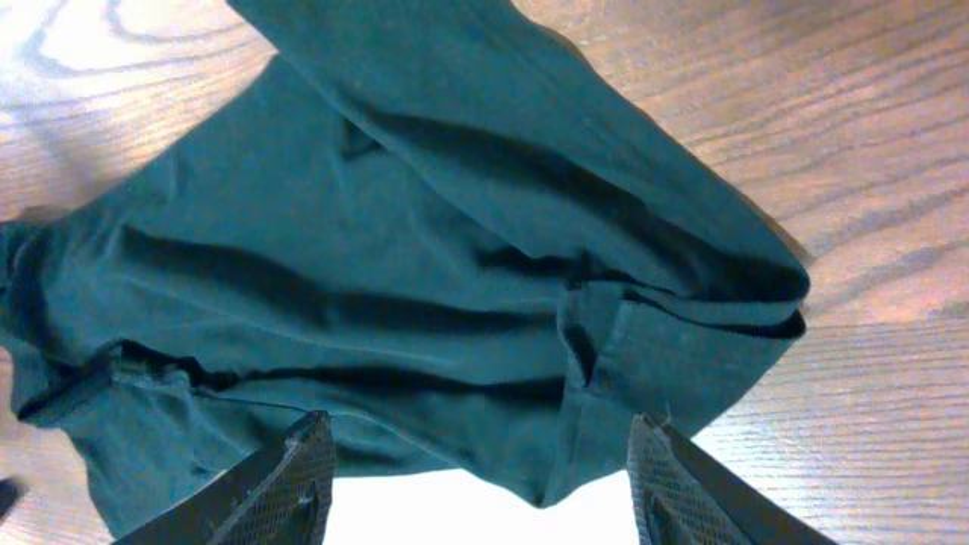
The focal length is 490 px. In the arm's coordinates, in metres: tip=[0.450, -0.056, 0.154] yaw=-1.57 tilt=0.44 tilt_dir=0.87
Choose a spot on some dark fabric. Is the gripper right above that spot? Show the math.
Dark fabric: pixel (426, 252)
Going straight down, the gripper lands at: (588, 300)
Gap right in the picture ≈ -0.089 m
Gap up in the picture ≈ 0.019 m
Picture right, in the arm's axes = (cos(yaw), sin(yaw)) = (cos(-1.57), sin(-1.57)) = (0.001, -1.000)
Picture up, in the arm's axes = (-sin(yaw), cos(yaw)) = (1.000, 0.001)
Move = gap right × picture right + gap up × picture up = -0.089 × (0.001, -1.000) + 0.019 × (1.000, 0.001) = (0.019, 0.089) m
New position = tip + move = (0.450, -0.056) + (0.019, 0.089) = (0.469, 0.033) m
Length of the move = √(0.019² + 0.089²) = 0.091 m
Lined up (within 0.02 m)? 0.091 ≥ 0.02, so no
